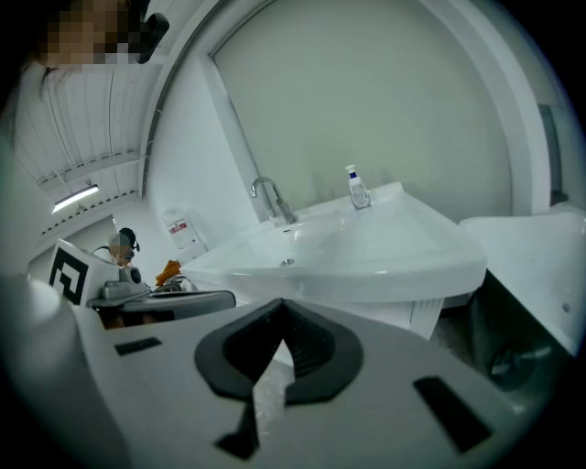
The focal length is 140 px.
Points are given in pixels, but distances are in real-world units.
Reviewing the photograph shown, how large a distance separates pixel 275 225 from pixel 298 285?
20.70 inches

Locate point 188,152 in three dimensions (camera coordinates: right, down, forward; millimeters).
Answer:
(-879, -718, 934)

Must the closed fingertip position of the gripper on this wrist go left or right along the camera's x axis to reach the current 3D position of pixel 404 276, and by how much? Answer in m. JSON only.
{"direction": "right", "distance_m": 0.123}

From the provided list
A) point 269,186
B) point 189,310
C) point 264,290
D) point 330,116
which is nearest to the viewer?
point 189,310

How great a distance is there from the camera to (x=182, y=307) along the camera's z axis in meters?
0.088

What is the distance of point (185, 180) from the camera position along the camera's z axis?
3.642 feet

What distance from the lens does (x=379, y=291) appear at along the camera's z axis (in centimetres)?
13.4

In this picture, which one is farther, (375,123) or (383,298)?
(375,123)

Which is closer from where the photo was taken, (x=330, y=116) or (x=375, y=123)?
(x=375, y=123)

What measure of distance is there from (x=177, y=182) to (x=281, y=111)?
132.2 centimetres

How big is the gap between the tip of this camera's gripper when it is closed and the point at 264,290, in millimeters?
157

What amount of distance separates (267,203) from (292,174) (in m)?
0.261

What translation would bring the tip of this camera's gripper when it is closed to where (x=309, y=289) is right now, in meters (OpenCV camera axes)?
(0.035, 0.022, 0.078)

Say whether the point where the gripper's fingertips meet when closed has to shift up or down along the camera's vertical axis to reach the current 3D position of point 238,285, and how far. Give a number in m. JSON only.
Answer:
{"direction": "down", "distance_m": 0.062}

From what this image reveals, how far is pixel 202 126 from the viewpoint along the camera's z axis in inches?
29.62

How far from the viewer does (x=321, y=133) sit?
1.975ft

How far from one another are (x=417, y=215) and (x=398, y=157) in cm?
48.4

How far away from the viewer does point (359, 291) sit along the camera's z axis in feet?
0.483

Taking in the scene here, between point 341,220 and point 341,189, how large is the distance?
277 mm

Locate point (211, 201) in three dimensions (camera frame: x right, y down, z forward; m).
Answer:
(-0.636, -0.276, 1.017)

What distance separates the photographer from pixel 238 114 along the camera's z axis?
29.45 inches

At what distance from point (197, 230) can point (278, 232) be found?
117.5 cm

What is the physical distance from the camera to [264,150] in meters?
0.784

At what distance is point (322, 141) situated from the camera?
0.619 metres

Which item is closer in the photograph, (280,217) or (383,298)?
(383,298)

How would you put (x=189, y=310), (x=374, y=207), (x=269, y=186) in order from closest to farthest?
(x=189, y=310) → (x=374, y=207) → (x=269, y=186)

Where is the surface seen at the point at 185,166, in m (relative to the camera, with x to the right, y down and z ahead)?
(-0.965, -0.639, 1.025)
